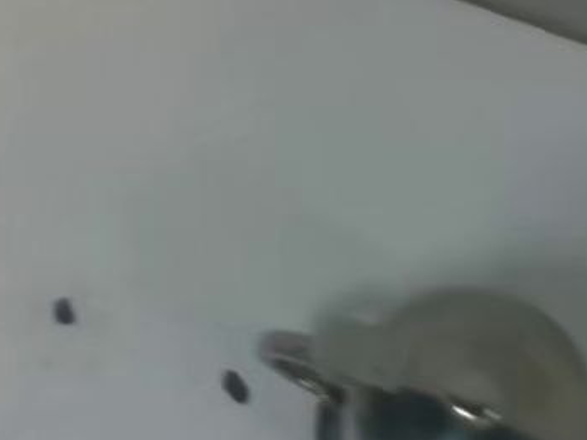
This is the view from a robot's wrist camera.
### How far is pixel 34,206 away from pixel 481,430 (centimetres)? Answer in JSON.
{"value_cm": 21.4}

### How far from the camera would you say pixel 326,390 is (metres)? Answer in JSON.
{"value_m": 0.394}

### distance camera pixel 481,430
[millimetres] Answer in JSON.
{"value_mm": 300}

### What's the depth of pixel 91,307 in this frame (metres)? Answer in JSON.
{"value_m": 0.408}

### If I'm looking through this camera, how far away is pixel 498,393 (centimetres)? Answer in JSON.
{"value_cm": 30.8}

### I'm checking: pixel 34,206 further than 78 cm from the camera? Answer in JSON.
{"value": false}

